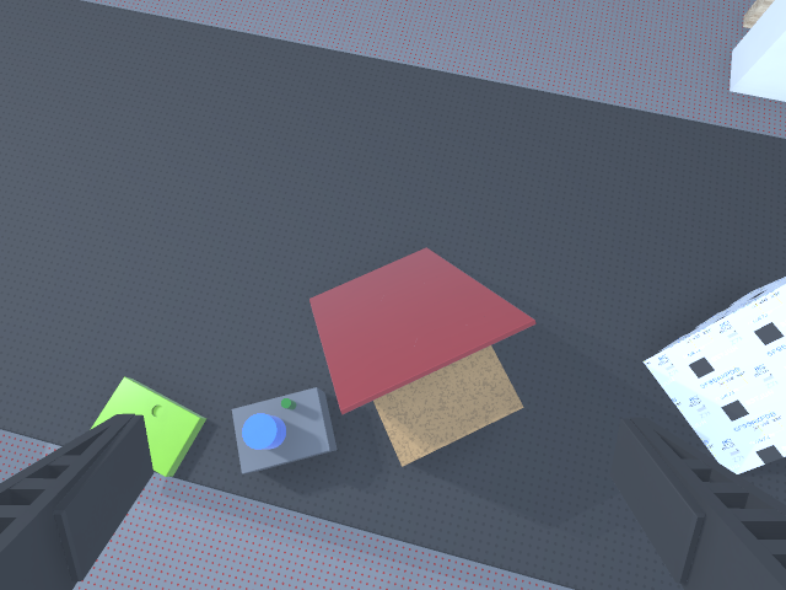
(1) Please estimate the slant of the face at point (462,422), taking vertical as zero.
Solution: 90 deg
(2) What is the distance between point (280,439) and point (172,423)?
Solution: 14 cm
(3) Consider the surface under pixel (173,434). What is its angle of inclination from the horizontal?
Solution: 0 deg
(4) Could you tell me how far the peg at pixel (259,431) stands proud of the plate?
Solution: 4 cm
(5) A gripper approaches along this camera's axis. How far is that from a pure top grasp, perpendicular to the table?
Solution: 17 deg
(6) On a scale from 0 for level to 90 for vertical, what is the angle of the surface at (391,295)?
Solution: 53 deg
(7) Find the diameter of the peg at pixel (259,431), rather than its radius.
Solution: 3 cm
